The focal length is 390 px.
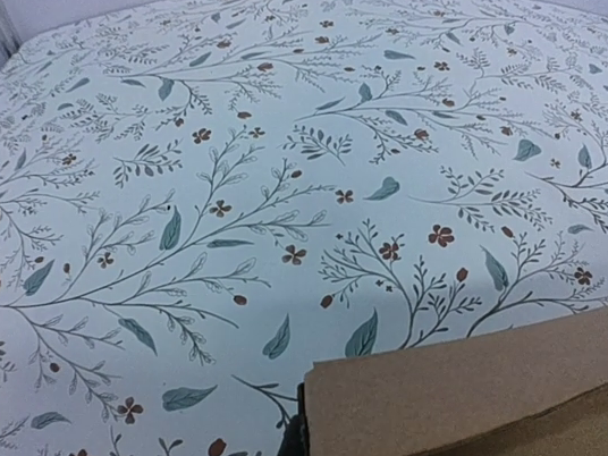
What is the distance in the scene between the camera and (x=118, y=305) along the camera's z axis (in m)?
0.220

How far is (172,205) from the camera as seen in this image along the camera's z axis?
261 mm

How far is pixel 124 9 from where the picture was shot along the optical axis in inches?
19.33

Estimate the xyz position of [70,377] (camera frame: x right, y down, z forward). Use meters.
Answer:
(-0.142, 0.090, 0.194)

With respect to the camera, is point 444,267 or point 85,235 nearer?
point 444,267

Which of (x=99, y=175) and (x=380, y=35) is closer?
(x=99, y=175)

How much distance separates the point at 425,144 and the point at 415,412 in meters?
0.237

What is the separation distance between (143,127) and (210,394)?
0.769 ft

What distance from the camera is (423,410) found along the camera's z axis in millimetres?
79

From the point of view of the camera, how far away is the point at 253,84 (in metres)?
0.334

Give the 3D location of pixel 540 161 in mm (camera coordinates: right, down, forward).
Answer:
(188, -54, 266)

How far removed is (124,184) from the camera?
0.276m

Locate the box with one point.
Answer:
(487,398)

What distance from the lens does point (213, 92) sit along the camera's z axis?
332mm

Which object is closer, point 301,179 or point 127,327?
point 127,327

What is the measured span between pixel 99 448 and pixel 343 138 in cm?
26.5

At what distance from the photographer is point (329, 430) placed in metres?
0.077

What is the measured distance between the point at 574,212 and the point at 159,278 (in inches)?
11.52
